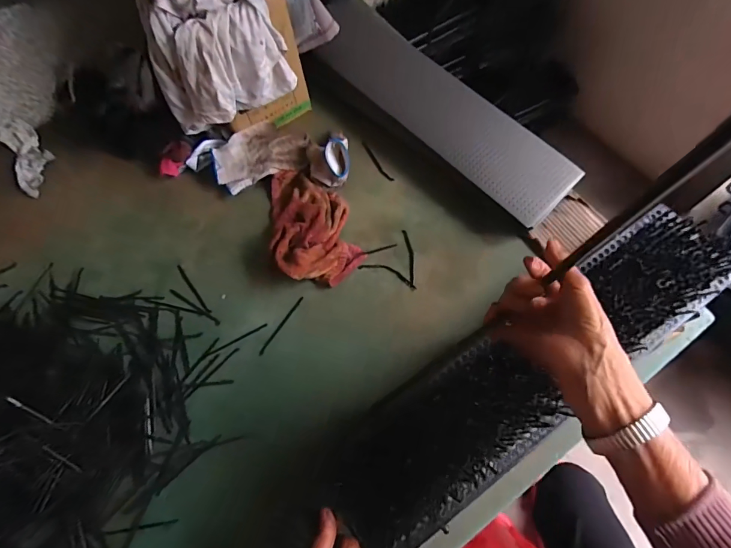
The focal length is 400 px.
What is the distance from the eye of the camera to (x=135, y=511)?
1.882 feet

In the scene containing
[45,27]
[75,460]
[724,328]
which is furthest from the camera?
[724,328]

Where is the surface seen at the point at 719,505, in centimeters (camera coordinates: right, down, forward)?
(24.5, 16.1, 27.1)

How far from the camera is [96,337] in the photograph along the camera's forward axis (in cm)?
64.8

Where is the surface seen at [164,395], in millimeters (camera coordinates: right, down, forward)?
(-298, 180, 619)

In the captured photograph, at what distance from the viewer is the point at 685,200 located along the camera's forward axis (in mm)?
1328

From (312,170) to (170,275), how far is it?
29.7 centimetres

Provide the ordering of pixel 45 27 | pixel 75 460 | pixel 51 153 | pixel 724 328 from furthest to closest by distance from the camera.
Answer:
pixel 724 328, pixel 51 153, pixel 45 27, pixel 75 460

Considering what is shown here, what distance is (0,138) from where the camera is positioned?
76.1cm

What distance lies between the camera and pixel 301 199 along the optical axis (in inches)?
27.60

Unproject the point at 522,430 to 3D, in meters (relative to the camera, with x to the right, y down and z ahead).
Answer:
(0.181, 0.179, 0.458)

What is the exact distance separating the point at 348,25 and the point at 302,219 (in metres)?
0.541

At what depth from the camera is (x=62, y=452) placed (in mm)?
576

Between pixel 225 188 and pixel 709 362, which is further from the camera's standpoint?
pixel 709 362

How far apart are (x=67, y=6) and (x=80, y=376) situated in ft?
1.985

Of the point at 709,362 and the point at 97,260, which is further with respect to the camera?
the point at 709,362

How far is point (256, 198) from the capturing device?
732 mm

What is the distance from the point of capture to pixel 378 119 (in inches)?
30.11

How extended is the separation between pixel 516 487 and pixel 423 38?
1.037 meters

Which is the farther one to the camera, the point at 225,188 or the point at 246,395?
the point at 225,188

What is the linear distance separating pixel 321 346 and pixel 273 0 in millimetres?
521

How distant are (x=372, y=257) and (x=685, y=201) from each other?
1283 millimetres

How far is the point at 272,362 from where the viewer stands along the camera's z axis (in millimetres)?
637
